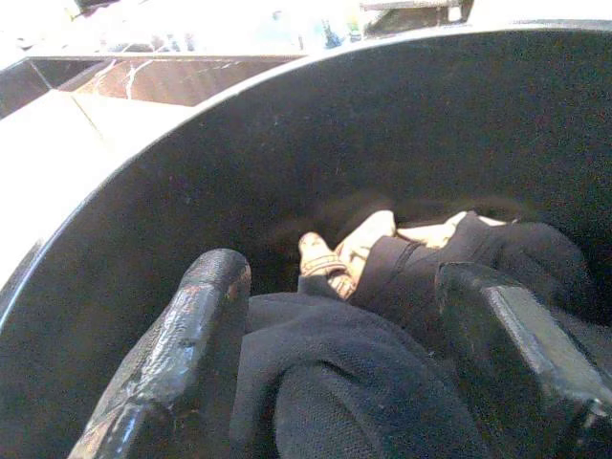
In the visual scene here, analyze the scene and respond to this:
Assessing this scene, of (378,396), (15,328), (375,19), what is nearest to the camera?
(378,396)

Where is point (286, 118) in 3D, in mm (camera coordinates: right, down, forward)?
(-16, -75, 264)

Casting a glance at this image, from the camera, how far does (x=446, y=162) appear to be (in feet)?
0.89

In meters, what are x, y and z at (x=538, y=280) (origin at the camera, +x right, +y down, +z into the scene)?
(0.129, 0.029, 0.217)

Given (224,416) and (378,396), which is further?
(378,396)

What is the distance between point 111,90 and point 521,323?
819 millimetres

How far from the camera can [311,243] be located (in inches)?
11.49

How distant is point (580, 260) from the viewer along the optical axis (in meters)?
0.22

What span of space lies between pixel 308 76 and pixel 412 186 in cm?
11.1

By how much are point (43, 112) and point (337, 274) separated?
915mm

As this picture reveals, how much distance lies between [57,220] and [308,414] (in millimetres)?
172

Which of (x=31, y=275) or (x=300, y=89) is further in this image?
(x=300, y=89)

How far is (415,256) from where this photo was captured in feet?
0.81

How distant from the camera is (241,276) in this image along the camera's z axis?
8.7cm

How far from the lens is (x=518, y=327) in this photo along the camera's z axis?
0.07m

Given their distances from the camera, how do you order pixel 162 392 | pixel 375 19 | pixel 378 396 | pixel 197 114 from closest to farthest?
pixel 162 392, pixel 378 396, pixel 197 114, pixel 375 19

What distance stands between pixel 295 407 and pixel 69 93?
3.108ft

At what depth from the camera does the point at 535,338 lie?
65 mm

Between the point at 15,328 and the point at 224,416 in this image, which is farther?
the point at 15,328

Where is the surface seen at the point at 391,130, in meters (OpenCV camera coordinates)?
(0.056, -0.068, 0.266)

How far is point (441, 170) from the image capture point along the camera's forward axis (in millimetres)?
277

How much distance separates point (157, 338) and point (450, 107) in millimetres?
230

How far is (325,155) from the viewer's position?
284 millimetres
